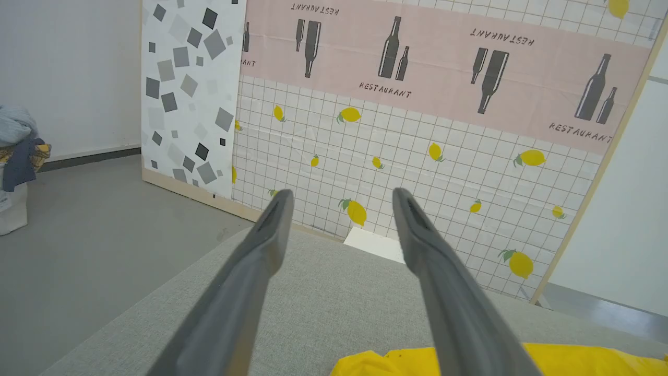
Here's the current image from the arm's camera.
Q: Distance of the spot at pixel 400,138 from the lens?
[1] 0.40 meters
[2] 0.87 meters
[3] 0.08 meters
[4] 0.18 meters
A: [2]
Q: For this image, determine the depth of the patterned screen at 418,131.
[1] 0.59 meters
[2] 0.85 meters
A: [2]
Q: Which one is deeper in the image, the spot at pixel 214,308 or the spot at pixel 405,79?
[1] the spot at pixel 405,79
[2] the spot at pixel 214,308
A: [1]
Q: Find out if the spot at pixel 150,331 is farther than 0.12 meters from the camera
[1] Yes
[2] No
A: [1]
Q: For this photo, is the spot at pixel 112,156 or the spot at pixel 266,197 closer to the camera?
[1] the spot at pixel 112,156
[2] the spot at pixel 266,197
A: [2]
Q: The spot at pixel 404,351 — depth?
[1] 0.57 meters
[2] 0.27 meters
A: [2]
